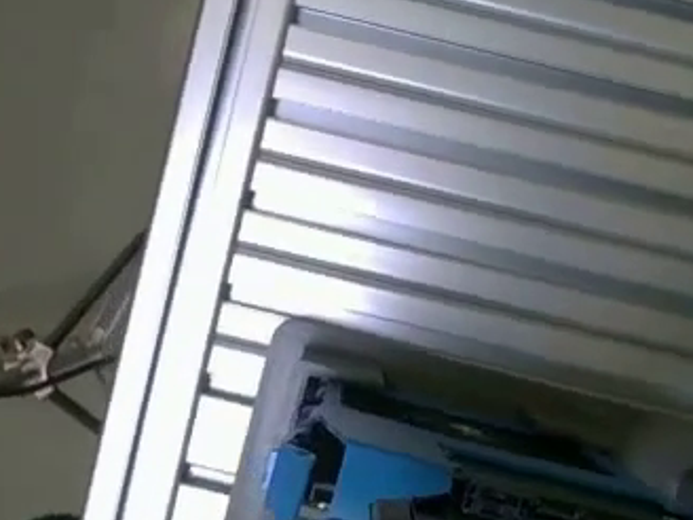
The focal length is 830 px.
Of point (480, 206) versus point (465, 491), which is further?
point (480, 206)

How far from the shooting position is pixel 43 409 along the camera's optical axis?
1181 millimetres

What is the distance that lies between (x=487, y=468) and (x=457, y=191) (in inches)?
6.39

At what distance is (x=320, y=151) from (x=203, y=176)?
5.1 cm

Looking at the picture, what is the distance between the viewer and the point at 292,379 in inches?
13.27

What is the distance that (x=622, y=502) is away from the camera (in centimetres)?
20.8

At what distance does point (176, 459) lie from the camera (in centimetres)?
35.1

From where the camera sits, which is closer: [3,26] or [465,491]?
[465,491]

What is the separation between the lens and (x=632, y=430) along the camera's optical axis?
343mm

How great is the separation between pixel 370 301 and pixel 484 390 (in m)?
0.060

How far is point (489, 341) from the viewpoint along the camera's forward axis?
0.348 meters

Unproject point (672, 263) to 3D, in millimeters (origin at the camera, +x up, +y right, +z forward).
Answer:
(-1, 137, 346)

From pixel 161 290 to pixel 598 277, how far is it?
18.4cm

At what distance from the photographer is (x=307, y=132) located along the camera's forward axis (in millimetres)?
349

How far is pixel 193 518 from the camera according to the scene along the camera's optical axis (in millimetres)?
351

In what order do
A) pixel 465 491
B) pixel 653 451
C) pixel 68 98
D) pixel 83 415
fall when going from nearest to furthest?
pixel 465 491 → pixel 653 451 → pixel 83 415 → pixel 68 98

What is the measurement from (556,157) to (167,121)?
90.3 centimetres

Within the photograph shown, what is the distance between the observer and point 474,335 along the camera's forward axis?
34.8cm

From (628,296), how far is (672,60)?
101mm

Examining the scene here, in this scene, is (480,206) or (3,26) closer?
(480,206)

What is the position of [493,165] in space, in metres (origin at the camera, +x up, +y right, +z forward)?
(0.039, 0.062, 0.348)

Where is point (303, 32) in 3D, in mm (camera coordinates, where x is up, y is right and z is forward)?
(95, -18, 348)

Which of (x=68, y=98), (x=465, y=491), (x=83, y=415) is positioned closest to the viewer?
(x=465, y=491)
